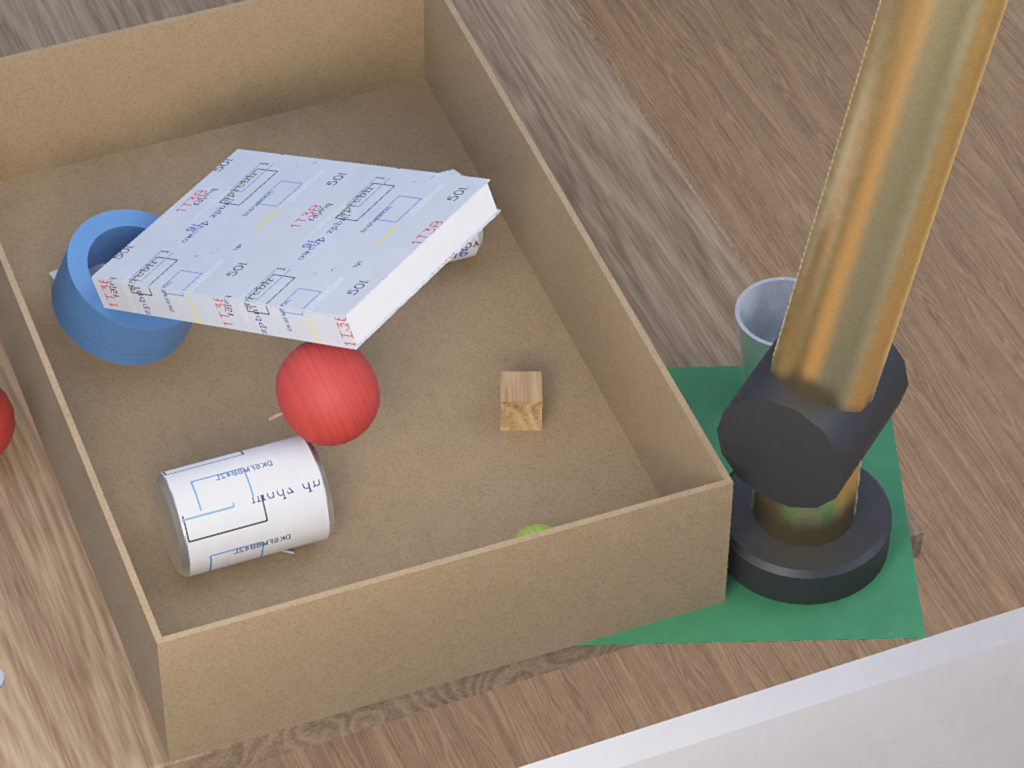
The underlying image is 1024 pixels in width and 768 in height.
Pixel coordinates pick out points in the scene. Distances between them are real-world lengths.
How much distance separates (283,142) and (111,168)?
0.447 feet

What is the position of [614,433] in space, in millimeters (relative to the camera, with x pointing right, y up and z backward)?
(74, -36, -2508)

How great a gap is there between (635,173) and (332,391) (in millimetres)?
452

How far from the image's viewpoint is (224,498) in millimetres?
2361

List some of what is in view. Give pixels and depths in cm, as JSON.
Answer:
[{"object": "can", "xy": [243, 505], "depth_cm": 236.3}, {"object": "book", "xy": [297, 246], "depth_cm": 242.5}]

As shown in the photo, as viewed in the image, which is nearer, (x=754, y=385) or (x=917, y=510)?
(x=754, y=385)

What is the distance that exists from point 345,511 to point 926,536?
4.462 feet

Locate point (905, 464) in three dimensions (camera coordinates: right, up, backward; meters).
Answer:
(0.427, -0.087, -3.765)

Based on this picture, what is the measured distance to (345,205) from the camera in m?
2.453

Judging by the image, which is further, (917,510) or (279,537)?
(917,510)

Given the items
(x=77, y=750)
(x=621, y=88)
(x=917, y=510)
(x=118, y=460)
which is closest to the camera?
(x=77, y=750)

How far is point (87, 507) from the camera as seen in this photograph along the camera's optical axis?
2.360 metres

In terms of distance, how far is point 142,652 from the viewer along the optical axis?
2.284 m

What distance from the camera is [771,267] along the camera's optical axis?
398.4cm

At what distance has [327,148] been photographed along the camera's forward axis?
8.944ft

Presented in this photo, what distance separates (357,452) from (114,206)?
1.072ft

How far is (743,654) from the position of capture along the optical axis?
357.3 centimetres

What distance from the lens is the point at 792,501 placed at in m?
2.334
